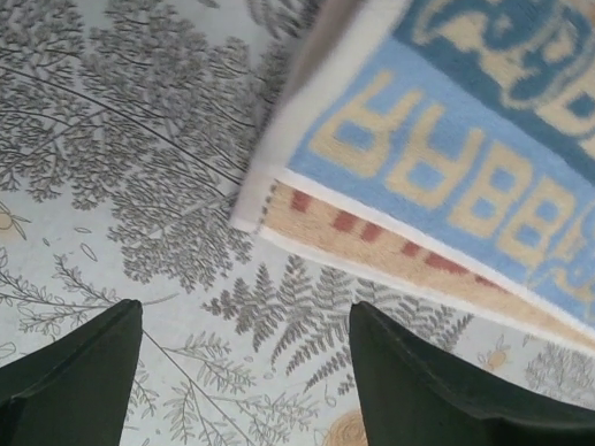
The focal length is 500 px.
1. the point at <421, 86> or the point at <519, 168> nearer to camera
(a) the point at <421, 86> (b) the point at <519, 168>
a
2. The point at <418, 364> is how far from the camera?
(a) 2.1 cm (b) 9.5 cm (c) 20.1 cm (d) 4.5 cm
b
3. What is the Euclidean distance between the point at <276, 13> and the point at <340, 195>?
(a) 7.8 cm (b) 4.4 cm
a
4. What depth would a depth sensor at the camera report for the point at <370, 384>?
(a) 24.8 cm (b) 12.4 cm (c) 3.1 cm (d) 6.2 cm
b
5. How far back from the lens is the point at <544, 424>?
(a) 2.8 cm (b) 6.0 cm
b
